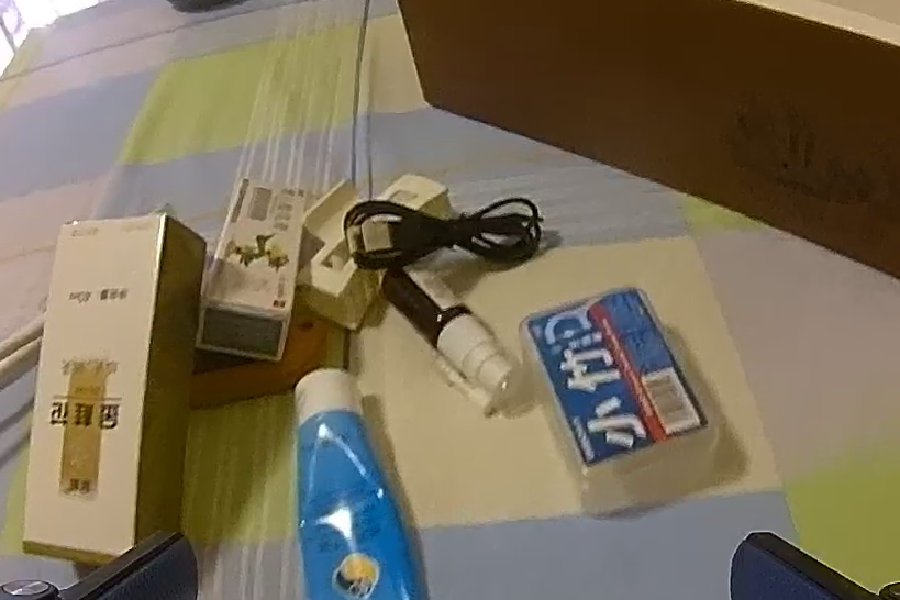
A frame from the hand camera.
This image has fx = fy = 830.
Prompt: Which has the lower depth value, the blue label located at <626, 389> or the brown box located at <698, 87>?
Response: blue label

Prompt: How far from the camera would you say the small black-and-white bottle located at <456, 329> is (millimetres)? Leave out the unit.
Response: 348

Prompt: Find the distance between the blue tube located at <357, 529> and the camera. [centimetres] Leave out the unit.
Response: 30

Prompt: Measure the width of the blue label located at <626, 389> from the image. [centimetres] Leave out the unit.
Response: 5

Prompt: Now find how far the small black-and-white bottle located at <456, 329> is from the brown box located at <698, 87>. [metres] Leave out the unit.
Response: 0.15

